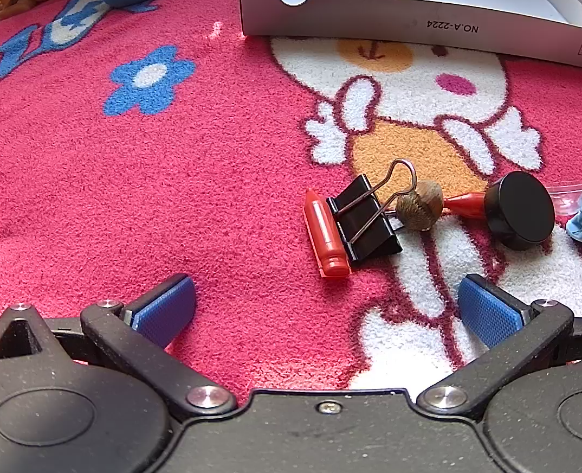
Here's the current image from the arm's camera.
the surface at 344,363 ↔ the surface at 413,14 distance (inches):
8.7
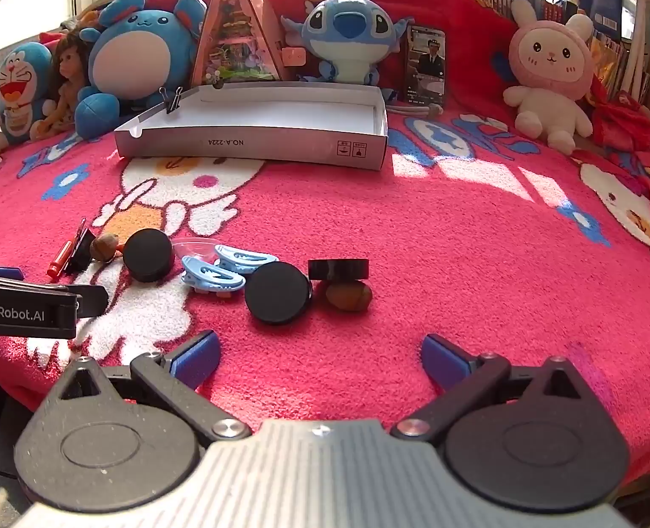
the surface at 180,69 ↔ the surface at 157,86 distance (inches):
1.9
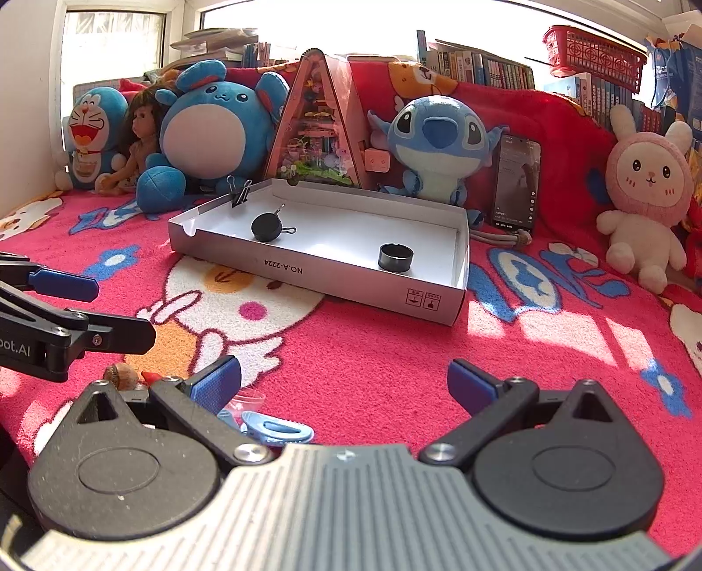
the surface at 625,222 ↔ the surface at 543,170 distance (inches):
6.5
